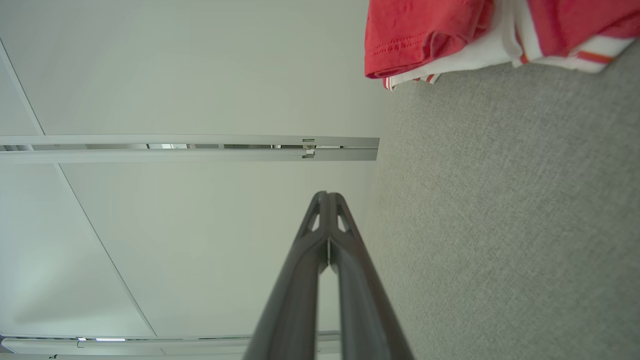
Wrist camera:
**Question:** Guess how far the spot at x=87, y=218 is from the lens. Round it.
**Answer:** About 21 inches.

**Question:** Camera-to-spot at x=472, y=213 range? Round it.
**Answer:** I'd estimate 7 inches.

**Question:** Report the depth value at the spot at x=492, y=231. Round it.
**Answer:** Depth: 7 inches.

